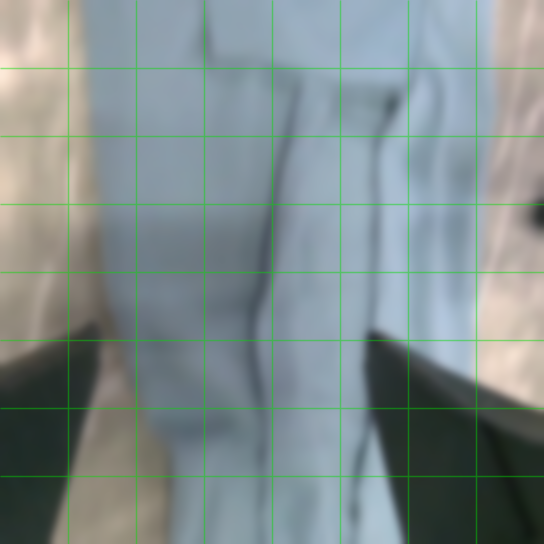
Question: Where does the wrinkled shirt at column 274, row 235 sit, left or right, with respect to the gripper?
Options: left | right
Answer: right

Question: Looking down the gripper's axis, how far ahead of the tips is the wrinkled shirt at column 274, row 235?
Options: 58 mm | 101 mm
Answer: 101 mm

